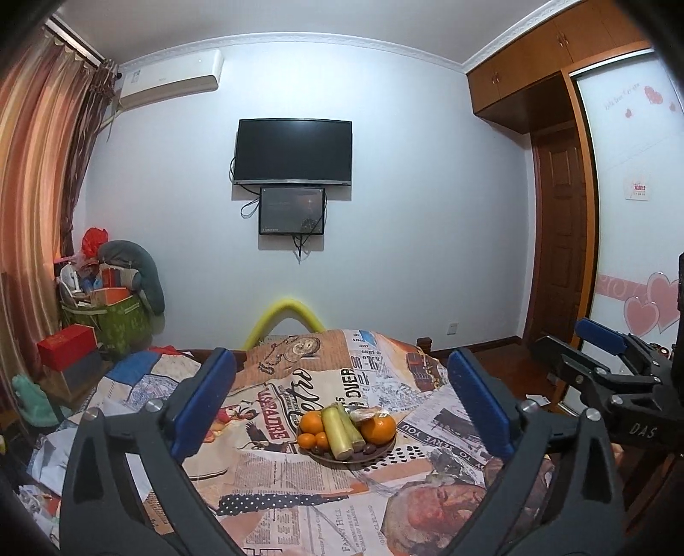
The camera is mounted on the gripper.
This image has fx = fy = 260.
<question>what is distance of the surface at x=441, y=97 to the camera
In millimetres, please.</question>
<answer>1630 millimetres or so.</answer>
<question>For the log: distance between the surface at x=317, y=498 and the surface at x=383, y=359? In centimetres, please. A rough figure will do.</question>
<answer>Around 56 centimetres.</answer>
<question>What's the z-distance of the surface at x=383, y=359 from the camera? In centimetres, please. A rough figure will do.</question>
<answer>82 centimetres or so.</answer>
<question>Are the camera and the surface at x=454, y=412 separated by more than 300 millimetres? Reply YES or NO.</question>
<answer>YES.</answer>
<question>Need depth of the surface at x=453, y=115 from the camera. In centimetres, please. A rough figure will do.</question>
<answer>Looks like 167 centimetres.</answer>
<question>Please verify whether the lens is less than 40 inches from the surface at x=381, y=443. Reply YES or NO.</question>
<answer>YES.</answer>
